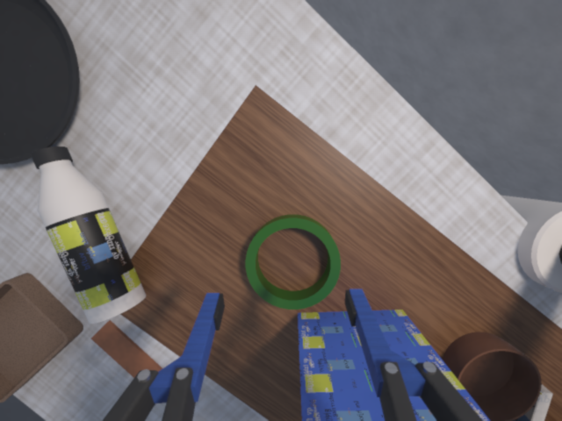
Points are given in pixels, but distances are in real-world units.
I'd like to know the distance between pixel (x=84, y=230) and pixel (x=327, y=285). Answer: 23.7cm
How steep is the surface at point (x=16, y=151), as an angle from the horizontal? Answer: 28 deg
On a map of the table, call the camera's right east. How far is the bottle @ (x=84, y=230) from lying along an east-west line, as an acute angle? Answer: 71 deg
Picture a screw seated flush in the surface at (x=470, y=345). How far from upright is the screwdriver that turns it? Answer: 86 deg
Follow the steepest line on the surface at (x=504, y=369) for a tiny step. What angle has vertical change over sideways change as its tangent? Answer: 0 deg
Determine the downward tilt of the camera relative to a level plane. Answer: 82 deg
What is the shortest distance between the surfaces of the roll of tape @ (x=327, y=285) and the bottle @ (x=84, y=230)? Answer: 11.2cm
